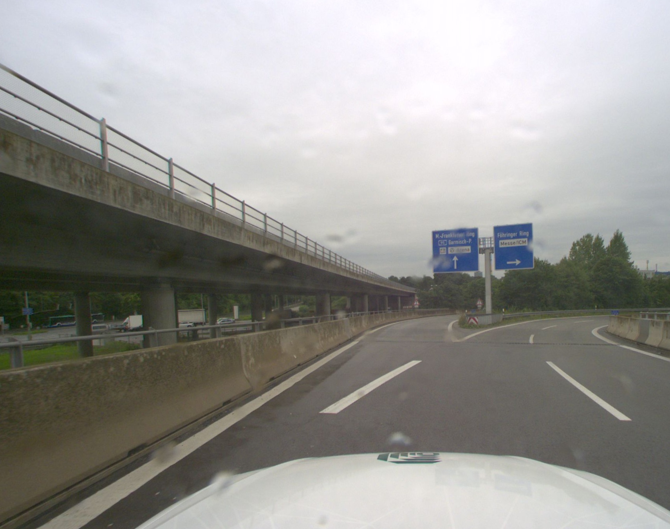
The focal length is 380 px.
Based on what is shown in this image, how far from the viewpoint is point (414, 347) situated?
1491 centimetres

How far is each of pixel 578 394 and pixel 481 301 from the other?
50.5 m

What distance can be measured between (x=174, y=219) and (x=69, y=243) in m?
3.59

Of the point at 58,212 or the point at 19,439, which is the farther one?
the point at 58,212

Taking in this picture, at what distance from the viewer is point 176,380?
530 centimetres

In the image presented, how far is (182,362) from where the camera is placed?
550cm

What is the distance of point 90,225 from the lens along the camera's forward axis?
11743mm

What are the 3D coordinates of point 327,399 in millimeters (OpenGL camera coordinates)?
(-90, -2315, -6518)

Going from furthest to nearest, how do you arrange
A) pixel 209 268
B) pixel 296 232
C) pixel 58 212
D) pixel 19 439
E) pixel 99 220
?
pixel 296 232 > pixel 209 268 > pixel 99 220 > pixel 58 212 > pixel 19 439

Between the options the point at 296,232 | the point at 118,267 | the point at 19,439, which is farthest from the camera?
the point at 296,232

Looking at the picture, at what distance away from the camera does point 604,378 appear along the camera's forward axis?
703 cm

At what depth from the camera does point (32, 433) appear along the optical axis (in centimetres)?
340

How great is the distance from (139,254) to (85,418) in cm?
1242

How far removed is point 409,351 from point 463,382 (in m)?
5.92

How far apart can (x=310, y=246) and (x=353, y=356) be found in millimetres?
14182

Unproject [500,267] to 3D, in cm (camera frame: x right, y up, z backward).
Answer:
(1620, -22, -3495)

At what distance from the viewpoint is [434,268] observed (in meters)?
38.2

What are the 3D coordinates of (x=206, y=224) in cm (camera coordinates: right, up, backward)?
(-378, 116, -1290)

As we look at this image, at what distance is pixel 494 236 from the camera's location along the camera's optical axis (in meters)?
35.4

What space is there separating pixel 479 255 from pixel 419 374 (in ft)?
100

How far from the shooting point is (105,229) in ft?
40.2

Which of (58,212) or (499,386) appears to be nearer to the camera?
(499,386)

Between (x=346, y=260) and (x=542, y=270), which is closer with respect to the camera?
(x=346, y=260)
